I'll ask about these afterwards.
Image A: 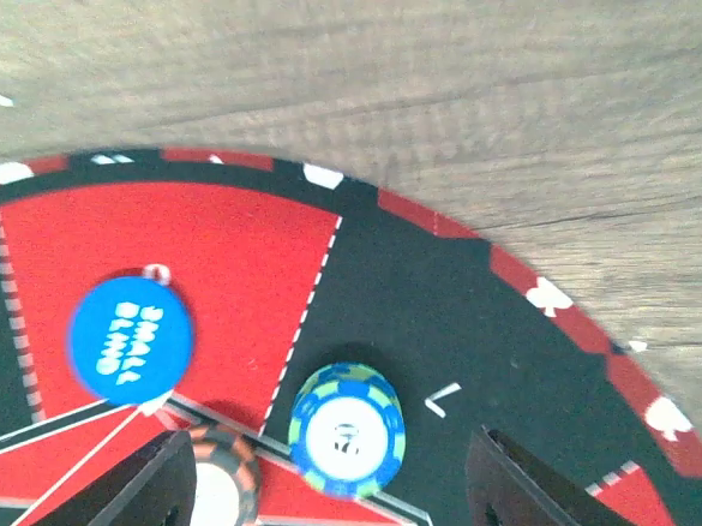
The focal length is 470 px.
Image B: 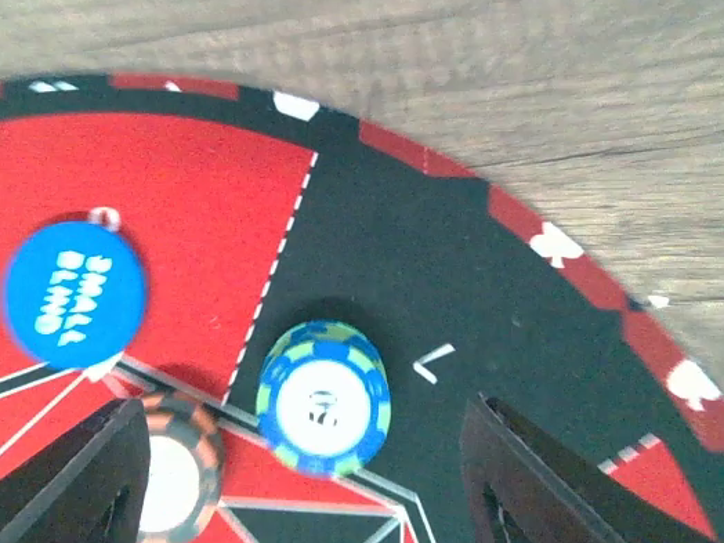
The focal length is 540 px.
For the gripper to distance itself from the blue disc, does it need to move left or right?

Right.

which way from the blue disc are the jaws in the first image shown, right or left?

Right.

